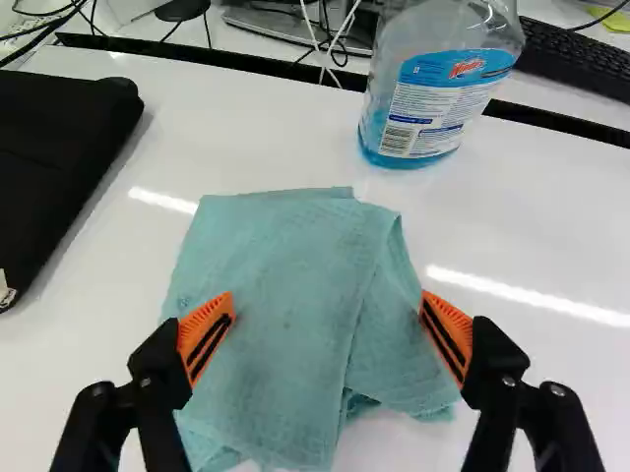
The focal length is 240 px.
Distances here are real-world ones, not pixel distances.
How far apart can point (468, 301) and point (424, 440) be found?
117 millimetres

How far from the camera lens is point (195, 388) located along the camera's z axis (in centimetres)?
16.4

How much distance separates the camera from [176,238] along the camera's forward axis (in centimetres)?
22.9

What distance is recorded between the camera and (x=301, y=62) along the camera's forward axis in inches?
12.53

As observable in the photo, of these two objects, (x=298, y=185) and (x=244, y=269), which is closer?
(x=244, y=269)

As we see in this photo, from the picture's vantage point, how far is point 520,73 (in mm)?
325

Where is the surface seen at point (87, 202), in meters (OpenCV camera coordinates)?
(-0.249, -0.045, 0.242)

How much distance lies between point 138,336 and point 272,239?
14.0 centimetres

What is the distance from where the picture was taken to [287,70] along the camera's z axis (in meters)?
0.321

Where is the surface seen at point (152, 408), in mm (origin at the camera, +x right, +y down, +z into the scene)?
(-69, 66, 93)

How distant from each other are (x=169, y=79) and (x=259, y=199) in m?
0.246

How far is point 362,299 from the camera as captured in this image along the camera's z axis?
17.5 cm

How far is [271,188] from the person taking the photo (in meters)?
0.252

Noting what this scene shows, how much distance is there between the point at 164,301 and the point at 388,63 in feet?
0.838

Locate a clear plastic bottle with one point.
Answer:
[438,98]

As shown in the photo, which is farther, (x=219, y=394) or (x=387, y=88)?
(x=387, y=88)

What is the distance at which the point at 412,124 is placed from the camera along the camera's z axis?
20.7 centimetres

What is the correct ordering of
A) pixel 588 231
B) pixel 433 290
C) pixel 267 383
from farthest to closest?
pixel 588 231
pixel 433 290
pixel 267 383
